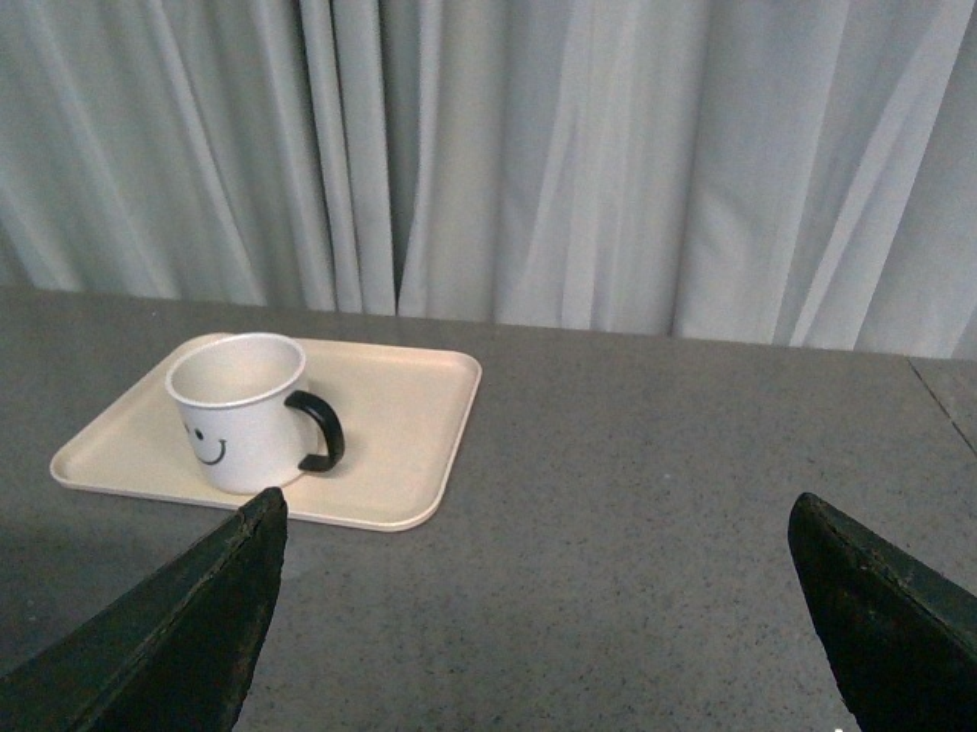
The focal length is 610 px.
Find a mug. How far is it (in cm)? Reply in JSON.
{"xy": [255, 427], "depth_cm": 40.8}
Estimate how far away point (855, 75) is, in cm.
46.3
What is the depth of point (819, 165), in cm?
50.4
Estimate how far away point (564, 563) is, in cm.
39.3
